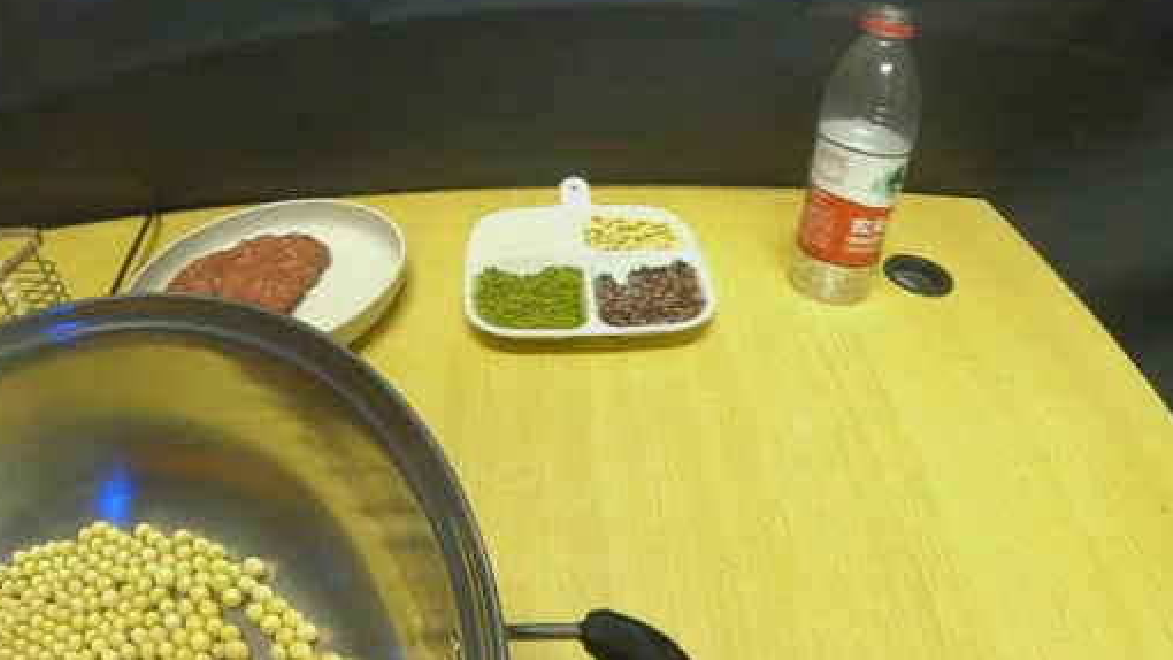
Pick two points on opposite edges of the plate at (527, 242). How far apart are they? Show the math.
True size ~ 16.2 cm
Edge pixels: (466, 265), (702, 254)
Size in pixels = sqrt((702 - 466)**2 + (265 - 254)**2) = 236 px
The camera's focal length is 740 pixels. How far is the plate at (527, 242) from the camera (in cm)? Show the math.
Depth = focal length * true size / size in pixels = 740 * 16.2 / 236 = 50.8 cm
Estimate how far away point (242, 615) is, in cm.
20.4
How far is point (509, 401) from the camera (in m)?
0.413
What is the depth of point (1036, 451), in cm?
35.6
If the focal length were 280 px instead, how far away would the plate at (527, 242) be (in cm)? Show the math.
Depth = focal length * true size / size in pixels = 280 * 16.2 / 236 = 19.2 cm
